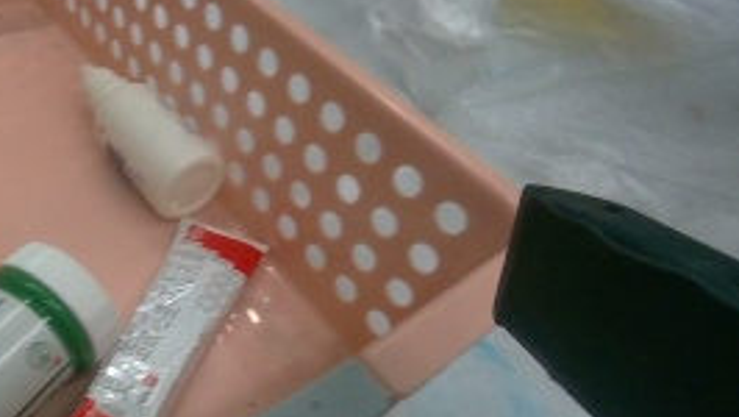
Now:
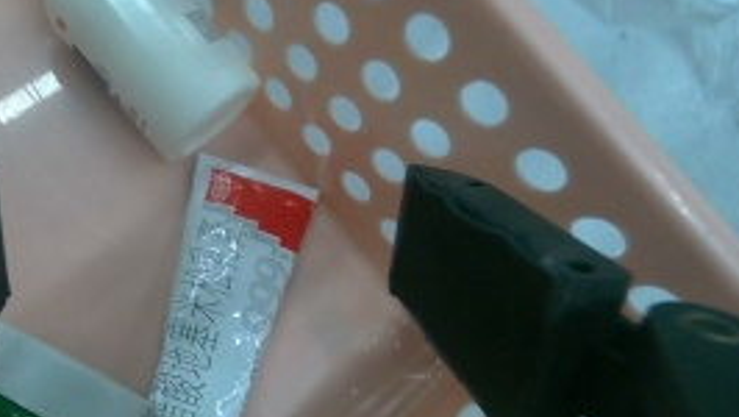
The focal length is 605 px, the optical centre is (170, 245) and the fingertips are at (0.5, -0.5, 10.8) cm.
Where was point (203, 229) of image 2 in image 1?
[178, 252]
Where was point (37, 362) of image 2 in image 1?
[43, 251]
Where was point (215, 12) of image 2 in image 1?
[198, 127]
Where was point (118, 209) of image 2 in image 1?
[120, 245]
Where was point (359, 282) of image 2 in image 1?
[300, 314]
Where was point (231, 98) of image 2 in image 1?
[198, 161]
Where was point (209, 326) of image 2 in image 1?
[172, 304]
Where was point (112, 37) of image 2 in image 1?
[126, 129]
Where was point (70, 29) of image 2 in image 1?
[105, 131]
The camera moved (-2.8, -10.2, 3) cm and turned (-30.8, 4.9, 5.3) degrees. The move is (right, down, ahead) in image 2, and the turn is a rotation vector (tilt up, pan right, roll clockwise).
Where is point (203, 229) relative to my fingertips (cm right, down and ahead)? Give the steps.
In image 1: (178, 252)
Lens distortion: small
Corrected for the turn = (178, 252) rotated by (30.8, -4.9, -5.3) degrees = (106, -105)
Shift in y = -105 - 229 = -334 px
Pixels from centre = -105 - 245 = -350 px
Depth = (focal length × move down - pixels from centre × move ahead) / shift = (605 × (-10.2) - (-350) × 3) / (-334) = (-6171 - (-1050)) / (-334) = -5121 / (-334) = 15.3 cm
Right of the camera = (x - centre x) × depth / focal length = (203 - 170) × 15.3 / 605 = 0.8 cm
Down from the camera = (y - centre y) × depth / focal length = (229 - 245) × 15.3 / 605 = -0.4 cm
Offset = (right, down, depth) - fingertips = (0.8, -0.4, 15.3) - (0.5, -0.5, 10.8) = (0.3, 0.1, 4.5) cm
Between the fingers? no
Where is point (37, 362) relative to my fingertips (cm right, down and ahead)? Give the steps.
In image 1: (43, 251)
Lens distortion: small
Corrected for the turn = (43, 251) rotated by (30.8, -4.9, -5.3) degrees = (-53, -94)
Shift in y = -94 - 362 = -456 px
Pixels from centre = -94 - 245 = -339 px
Depth = (focal length × move down - pixels from centre × move ahead) / shift = (605 × (-10.2) - (-339) × 3) / (-456) = (-6171 - (-1017)) / (-456) = -5154 / (-456) = 11.3 cm
Right of the camera = (x - centre x) × depth / focal length = (37 - 170) × 11.3 / 605 = -2.5 cm
Down from the camera = (y - centre y) × depth / focal length = (362 - 245) × 11.3 / 605 = 2.2 cm
Offset = (right, down, depth) - fingertips = (-2.5, 2.2, 11.3) - (0.5, -0.5, 10.8) = (-3.0, 2.7, 0.5) cm
Between the fingers? no
